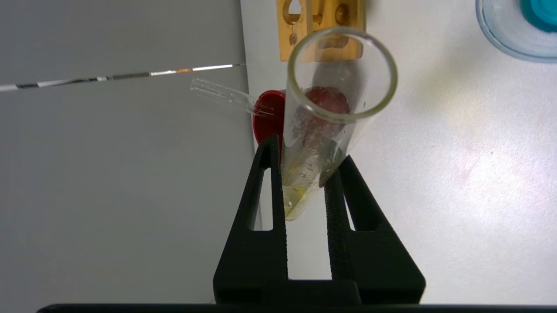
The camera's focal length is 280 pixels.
I want to know how far the point at column 155, row 104 is from the camera. 388 mm
Which is farther away in this picture, the point at column 444, row 48 or the point at column 414, row 175? The point at column 414, row 175
Quick one: depth of the point at column 38, row 266? 343 mm
i need the depth for the point at column 46, row 141 321 mm
Out of the point at column 194, row 99 and the point at column 283, row 38, which one is the farther away? The point at column 194, row 99
